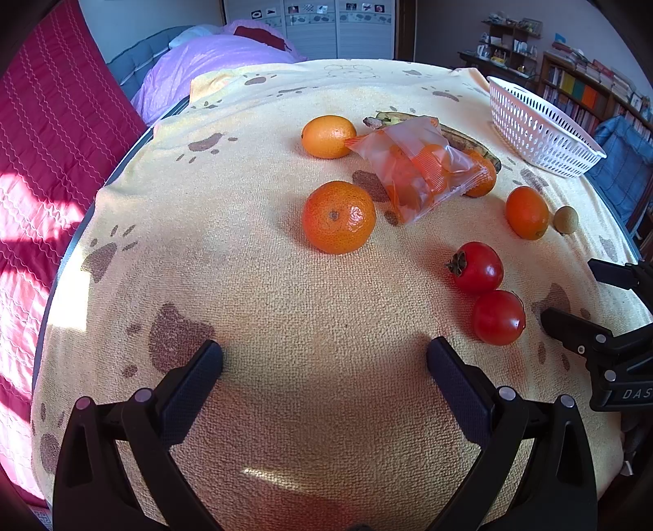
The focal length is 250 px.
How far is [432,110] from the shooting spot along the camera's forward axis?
0.27 m

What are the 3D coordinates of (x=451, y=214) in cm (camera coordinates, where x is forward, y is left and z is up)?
(16.1, -9.1, 4.0)

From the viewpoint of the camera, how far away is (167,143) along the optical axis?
25.1 centimetres

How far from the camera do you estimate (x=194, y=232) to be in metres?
0.16

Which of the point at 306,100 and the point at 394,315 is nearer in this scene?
the point at 394,315

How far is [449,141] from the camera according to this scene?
7.35 inches

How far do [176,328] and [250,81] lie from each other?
46.6cm

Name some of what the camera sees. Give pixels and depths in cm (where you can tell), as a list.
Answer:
- orange snack bag [420, 172]: 13.2 cm
- white basket [538, 126]
- yellow paw-print cloth [253, 286]: 13.0 cm
- red quilted bed [36, 163]

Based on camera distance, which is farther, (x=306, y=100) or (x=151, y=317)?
(x=306, y=100)

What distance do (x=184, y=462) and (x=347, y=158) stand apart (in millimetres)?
235

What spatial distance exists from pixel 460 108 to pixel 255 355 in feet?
1.30

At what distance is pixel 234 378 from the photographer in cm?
10.4

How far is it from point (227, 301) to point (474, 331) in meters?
0.13

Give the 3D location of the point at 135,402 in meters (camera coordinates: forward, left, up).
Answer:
(0.055, 0.060, -0.043)

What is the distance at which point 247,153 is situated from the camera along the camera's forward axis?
0.21 metres

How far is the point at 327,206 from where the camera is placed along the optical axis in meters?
0.12

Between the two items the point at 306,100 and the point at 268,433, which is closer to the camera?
the point at 268,433

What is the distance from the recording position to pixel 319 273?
13.4 cm
